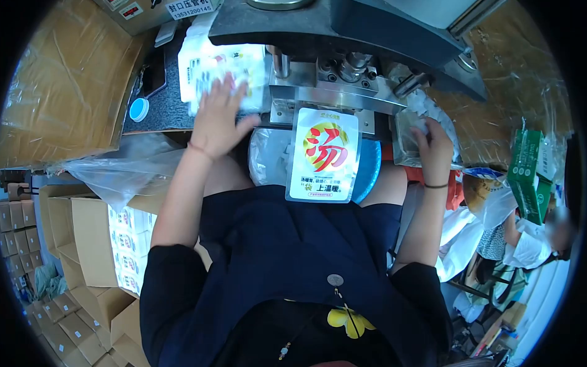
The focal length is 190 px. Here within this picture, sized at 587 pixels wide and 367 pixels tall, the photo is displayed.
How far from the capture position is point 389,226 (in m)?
0.487

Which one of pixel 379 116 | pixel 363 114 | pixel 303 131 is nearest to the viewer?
pixel 303 131

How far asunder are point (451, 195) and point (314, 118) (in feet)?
2.017

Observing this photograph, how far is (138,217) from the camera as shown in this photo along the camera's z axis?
0.663 meters

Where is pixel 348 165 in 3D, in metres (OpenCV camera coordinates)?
(0.099, -0.033, 0.339)

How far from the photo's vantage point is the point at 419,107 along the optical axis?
34.2 centimetres

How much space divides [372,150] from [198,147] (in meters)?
0.460

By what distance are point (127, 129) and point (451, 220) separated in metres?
1.201

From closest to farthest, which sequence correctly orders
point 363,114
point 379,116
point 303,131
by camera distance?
point 303,131 → point 363,114 → point 379,116

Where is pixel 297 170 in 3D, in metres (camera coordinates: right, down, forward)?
(0.007, -0.022, 0.334)

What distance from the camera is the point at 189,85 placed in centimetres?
33.4

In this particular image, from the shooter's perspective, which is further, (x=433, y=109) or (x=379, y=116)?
(x=379, y=116)

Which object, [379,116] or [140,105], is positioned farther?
[379,116]

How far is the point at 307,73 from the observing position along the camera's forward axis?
224 millimetres

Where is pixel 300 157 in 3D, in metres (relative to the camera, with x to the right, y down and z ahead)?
(0.011, -0.046, 0.331)

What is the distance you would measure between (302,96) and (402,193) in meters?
0.451

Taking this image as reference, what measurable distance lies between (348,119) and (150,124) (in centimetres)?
44.4

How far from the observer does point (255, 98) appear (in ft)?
1.164

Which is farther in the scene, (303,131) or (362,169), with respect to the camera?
(362,169)

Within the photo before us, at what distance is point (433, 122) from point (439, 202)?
0.524 feet

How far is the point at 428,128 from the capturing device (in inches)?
11.62

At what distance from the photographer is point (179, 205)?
302 mm

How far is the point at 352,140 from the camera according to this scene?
0.328 meters
